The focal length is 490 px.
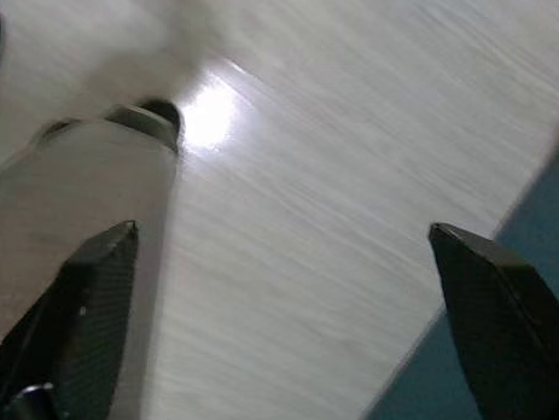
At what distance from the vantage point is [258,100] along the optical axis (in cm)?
56.8

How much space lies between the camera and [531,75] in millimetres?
621

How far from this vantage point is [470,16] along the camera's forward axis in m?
0.59

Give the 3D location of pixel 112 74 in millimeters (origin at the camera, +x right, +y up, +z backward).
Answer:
(-189, 154, -531)

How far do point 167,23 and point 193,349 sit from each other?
0.40 metres

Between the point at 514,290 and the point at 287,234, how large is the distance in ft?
1.74

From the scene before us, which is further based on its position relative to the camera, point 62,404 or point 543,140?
point 543,140

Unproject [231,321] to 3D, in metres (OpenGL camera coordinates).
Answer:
(-0.062, -0.141, -0.630)

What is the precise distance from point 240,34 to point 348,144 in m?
0.18

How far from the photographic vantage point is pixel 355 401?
2.240 ft

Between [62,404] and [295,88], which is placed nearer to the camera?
[62,404]

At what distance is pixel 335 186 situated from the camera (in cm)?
60.9

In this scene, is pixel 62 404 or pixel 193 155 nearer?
pixel 62 404

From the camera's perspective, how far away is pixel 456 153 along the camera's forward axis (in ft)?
2.05

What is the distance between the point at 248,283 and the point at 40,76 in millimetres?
346

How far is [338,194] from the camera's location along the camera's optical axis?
61.2 centimetres

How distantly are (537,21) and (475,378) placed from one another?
2.101ft

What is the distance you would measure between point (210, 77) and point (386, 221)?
28.3 centimetres

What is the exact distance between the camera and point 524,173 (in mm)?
648

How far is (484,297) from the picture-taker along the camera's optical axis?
92 millimetres

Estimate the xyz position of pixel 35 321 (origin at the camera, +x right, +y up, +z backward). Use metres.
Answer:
(-0.038, -0.017, -0.075)
